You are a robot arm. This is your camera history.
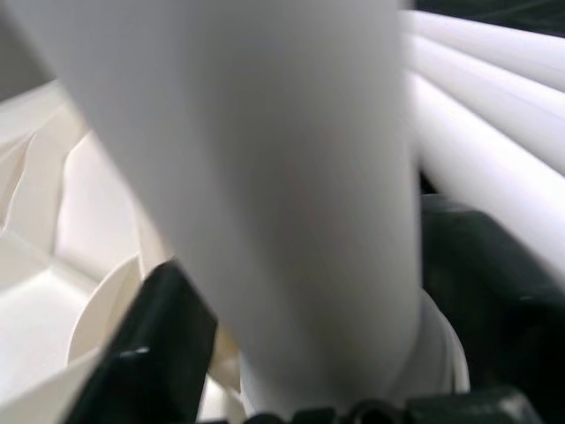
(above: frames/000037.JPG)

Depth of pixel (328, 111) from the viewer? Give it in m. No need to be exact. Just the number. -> 0.04
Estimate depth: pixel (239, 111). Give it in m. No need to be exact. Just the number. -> 0.04
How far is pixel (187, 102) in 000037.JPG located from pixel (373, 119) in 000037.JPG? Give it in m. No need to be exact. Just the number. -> 0.02
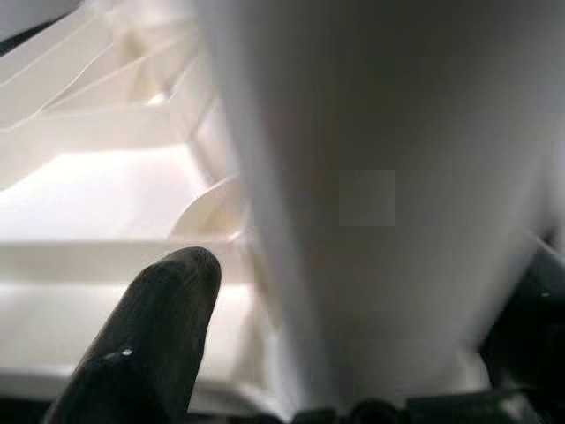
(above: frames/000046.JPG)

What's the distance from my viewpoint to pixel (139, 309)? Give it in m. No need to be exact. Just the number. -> 0.07
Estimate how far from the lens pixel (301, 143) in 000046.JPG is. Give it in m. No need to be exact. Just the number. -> 0.09
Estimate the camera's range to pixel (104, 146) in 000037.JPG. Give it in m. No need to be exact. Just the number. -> 0.05
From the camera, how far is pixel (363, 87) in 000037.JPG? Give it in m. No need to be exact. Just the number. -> 0.04
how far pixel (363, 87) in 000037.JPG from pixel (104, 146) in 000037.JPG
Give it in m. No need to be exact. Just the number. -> 0.03
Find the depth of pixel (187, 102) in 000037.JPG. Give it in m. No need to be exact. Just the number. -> 0.04
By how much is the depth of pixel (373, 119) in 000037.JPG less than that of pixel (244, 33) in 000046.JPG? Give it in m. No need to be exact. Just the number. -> 0.06
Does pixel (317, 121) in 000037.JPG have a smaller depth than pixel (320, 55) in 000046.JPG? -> yes
